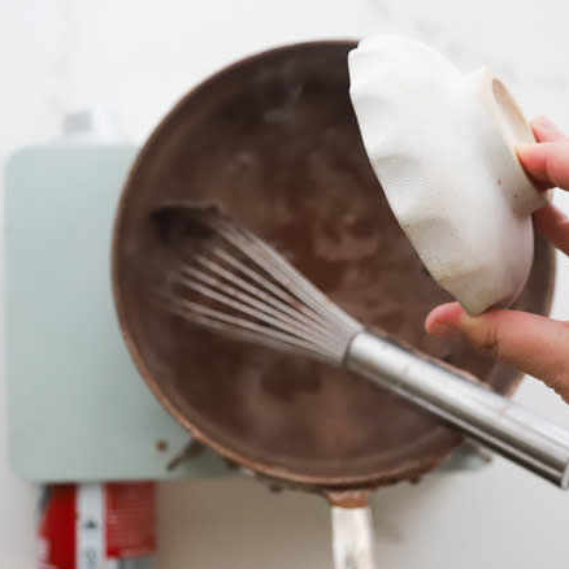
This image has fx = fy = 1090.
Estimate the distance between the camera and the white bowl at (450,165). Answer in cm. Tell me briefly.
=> Somewhere near 45 cm.
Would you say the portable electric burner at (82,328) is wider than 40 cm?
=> No.
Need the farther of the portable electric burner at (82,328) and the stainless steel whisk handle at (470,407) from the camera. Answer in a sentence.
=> I'd go with the portable electric burner.
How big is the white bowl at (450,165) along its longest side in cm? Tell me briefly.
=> Estimated 12 cm.
